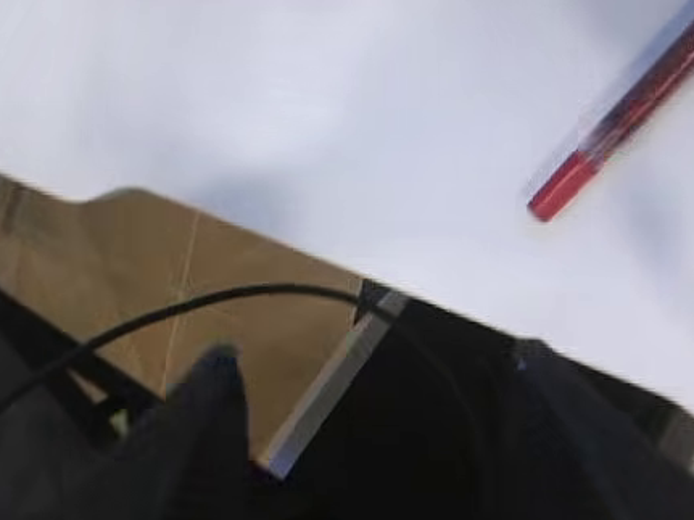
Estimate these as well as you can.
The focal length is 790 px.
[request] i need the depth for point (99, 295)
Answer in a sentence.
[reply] The range from the camera to point (99, 295) is 164.1 centimeters.
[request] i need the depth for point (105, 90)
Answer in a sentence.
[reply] The range from the camera to point (105, 90) is 47.3 centimeters.
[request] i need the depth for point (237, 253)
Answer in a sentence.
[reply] The range from the camera to point (237, 253) is 144.1 centimeters.
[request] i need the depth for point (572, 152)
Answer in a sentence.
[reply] The range from the camera to point (572, 152) is 33.3 centimeters.
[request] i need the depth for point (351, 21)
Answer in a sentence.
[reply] The range from the camera to point (351, 21) is 38.5 centimeters.
